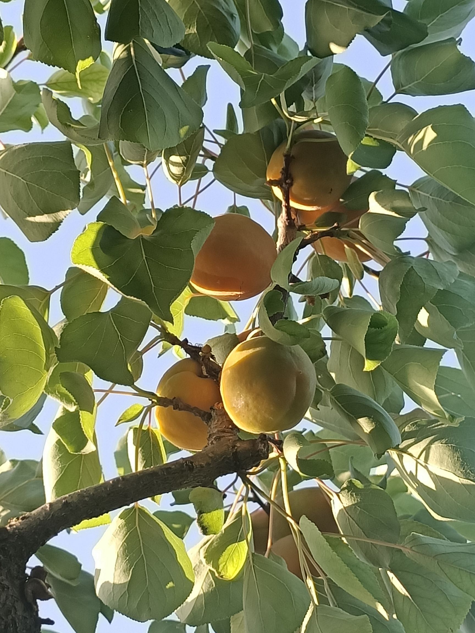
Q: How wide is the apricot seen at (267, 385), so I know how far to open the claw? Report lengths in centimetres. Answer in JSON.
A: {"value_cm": 4.9}
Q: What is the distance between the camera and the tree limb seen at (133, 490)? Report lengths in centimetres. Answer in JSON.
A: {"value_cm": 48.4}
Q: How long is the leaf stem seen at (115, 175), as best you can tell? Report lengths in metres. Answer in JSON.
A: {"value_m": 0.038}
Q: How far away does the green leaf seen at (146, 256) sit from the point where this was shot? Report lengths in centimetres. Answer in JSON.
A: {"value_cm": 45.1}
